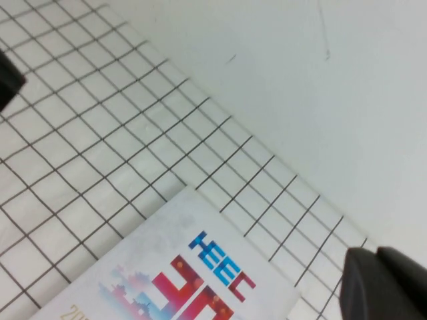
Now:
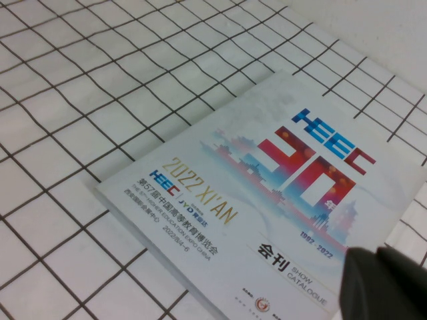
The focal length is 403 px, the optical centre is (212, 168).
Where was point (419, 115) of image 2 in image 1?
[310, 220]
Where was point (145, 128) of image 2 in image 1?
[51, 265]
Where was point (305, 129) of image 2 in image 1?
[199, 255]
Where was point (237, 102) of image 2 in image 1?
[141, 229]
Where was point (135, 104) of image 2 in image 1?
[44, 238]
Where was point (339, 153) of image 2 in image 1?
[225, 280]
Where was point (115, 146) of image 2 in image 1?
[21, 290]
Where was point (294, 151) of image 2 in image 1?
[185, 282]
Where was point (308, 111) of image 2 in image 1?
[205, 234]
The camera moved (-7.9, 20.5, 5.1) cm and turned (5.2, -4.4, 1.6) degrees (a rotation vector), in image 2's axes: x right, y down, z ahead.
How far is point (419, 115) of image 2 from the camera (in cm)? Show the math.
Same point in image 1: (310, 220)
Lens distortion: small
Corrected for the turn = (310, 220) rotated by (-5.2, 4.4, -1.6) degrees = (347, 256)
Shift in y = 256 − 115 = 141 px
Pixels from centre = 256 − 168 = 88 px
Depth = (focal length × move down − pixels from centre × move ahead) / shift = (403 × 20.5 − 88 × 5.1) / 141 = (8261.5 − 448.8) / 141 = 7812.7 / 141 = 55.4 cm
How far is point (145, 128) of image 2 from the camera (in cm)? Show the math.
Same point in image 1: (51, 265)
Lens distortion: small
Corrected for the turn = (51, 265) rotated by (-5.2, 4.4, -1.6) degrees = (85, 306)
Shift in y = 306 − 128 = 178 px
Pixels from centre = 306 − 168 = 138 px
Depth = (focal length × move down − pixels from centre × move ahead) / shift = (403 × 20.5 − 138 × 5.1) / 178 = (8261.5 − 703.8) / 178 = 7557.7 / 178 = 42.5 cm
